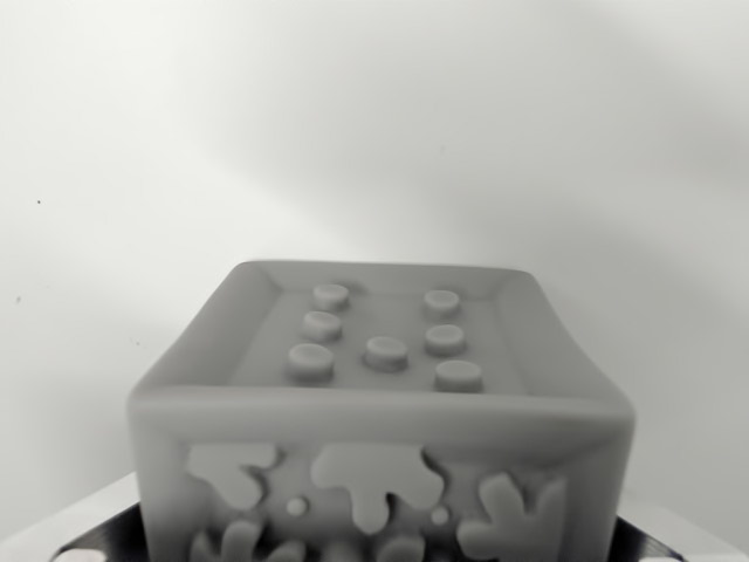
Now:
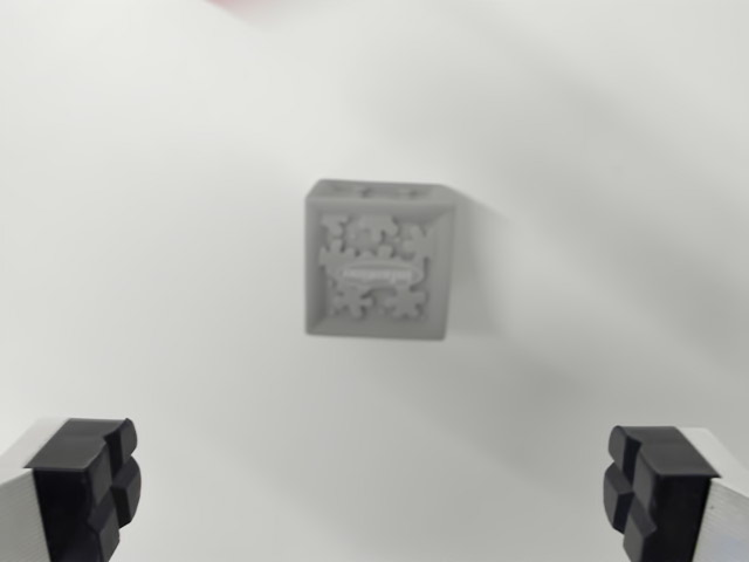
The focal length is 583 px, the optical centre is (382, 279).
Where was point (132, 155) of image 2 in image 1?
out of view
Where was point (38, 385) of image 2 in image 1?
out of view
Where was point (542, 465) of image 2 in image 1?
out of view
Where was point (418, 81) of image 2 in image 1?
[481, 21]
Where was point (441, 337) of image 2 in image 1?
out of view
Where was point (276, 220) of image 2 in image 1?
[137, 359]
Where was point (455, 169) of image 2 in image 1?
[566, 241]
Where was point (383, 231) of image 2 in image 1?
[392, 494]
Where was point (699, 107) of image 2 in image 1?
out of view
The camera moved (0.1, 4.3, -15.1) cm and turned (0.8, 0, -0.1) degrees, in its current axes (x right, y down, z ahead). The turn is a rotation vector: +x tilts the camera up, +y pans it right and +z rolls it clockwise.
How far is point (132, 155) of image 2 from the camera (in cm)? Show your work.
Match in image 1: out of view, so can't triangulate
Estimated depth ≈ 25.3 cm
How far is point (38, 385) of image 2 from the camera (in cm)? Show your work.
Match in image 1: out of view, so can't triangulate
Estimated depth ≈ 28.0 cm
